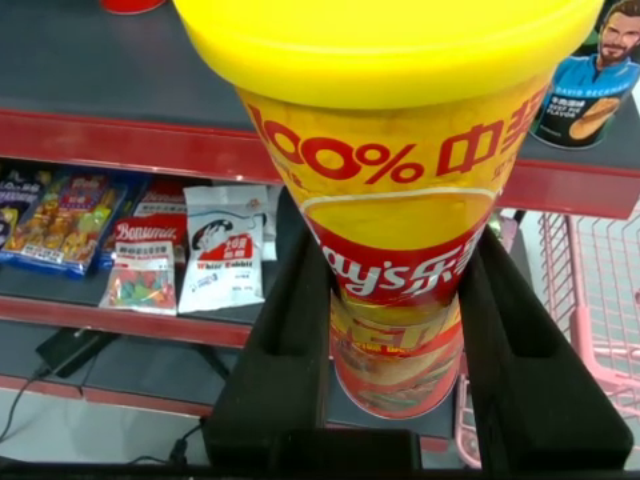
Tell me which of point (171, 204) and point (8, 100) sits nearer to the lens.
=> Point (8, 100)
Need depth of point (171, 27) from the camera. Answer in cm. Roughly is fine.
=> Around 43 cm
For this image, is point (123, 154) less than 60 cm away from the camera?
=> Yes
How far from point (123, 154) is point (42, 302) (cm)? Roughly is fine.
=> Around 52 cm
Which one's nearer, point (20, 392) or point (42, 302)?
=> Point (42, 302)
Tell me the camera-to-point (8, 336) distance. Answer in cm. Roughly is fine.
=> Around 116 cm
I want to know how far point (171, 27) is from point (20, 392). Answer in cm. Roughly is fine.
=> Around 114 cm
